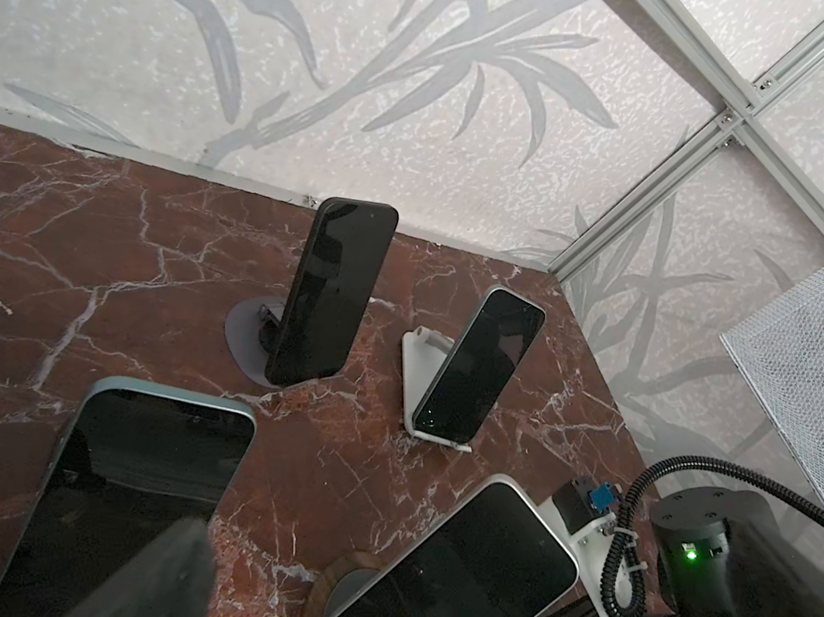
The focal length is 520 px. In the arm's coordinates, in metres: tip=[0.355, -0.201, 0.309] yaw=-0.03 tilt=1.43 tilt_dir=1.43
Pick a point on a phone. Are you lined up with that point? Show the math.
Phone: pixel (490, 570)
Going straight down, the gripper lands: below the image
Error right in the image ≈ 0.142 m
Error up in the image ≈ 0.089 m
Image right, in the arm's axes = (cos(yaw), sin(yaw)) = (cos(-0.03), sin(-0.03)) = (1.000, -0.030)
Image up, in the arm's axes = (-sin(yaw), cos(yaw)) = (0.030, 1.000)
Move = error right × image right + error up × image up = 0.142 × (1.000, -0.030) + 0.089 × (0.030, 1.000) = (0.145, 0.085) m
Goal = tip + move = (0.355, -0.201) + (0.145, 0.085) = (0.500, -0.116) m
Distance to move = √(0.145² + 0.085²) = 0.168 m
Lined up (within 0.02 m)? 0.168 ≥ 0.02, so no
